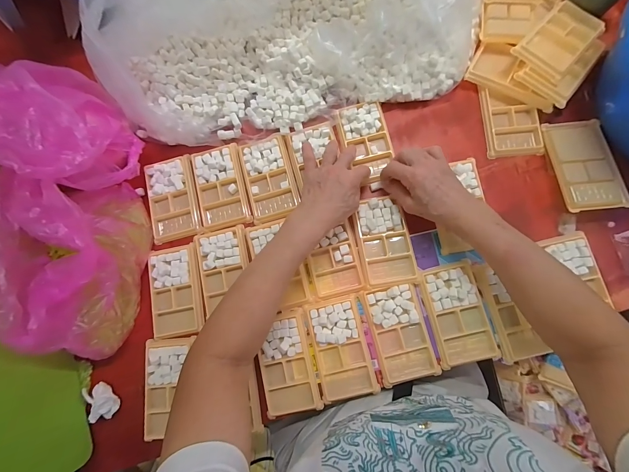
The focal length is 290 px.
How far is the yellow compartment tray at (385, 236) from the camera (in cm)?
43.2
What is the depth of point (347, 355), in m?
0.402
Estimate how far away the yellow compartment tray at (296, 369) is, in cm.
41.5
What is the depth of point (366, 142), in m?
0.450
